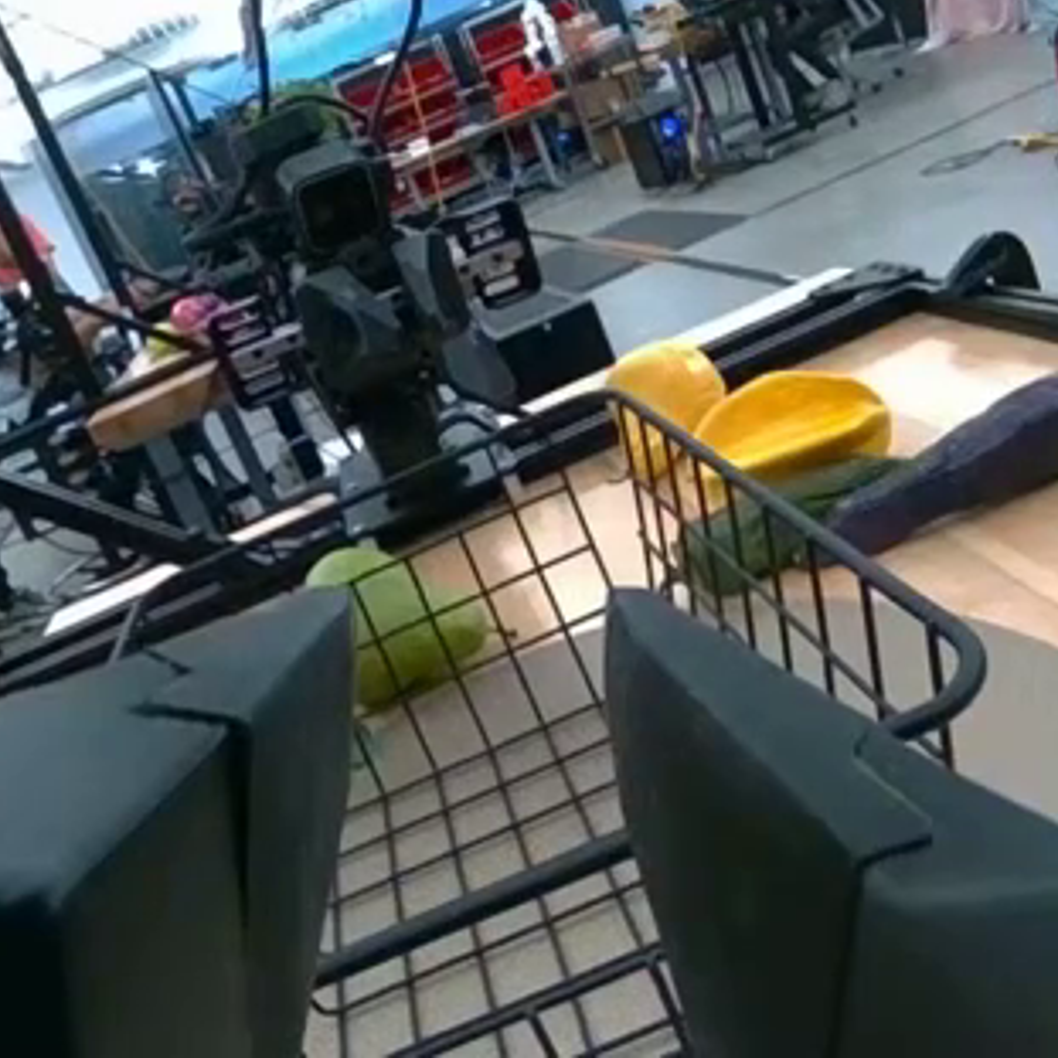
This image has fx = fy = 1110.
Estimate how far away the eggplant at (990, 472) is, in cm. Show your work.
Actual size: about 3.7 cm
Edges: (969, 423), (1002, 501)
Size in pixels = sqrt((1002 - 969)^2 + (501 - 423)^2) = 85 px
Distance = focal length * actual size / size in pixels = 1110 * 3.7 / 85 = 48.3 cm
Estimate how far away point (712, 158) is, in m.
5.052
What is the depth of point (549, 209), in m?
5.336
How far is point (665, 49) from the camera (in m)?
4.972
